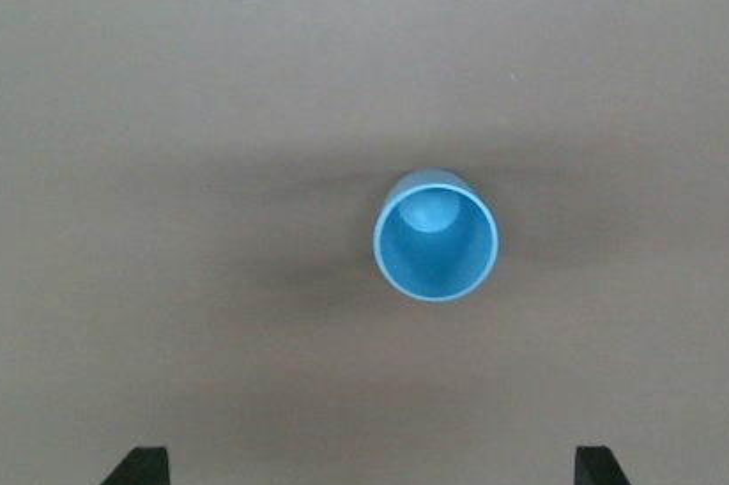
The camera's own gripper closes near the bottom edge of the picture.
How far is the blue cup located at 434,234 from the end of the gripper fingers (millimetres)? 372
